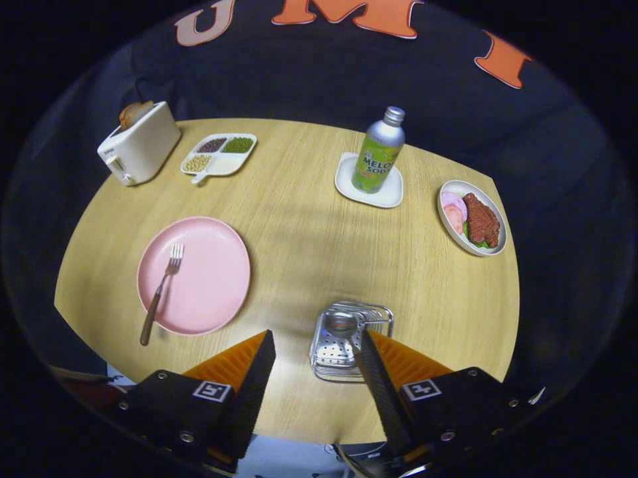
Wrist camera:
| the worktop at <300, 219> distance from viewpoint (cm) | 36 |
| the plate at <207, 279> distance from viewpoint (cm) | 29 |
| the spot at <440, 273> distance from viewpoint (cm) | 33 |
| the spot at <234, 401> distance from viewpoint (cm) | 6 |
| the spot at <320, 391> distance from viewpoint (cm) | 23 |
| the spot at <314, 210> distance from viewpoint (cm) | 37 |
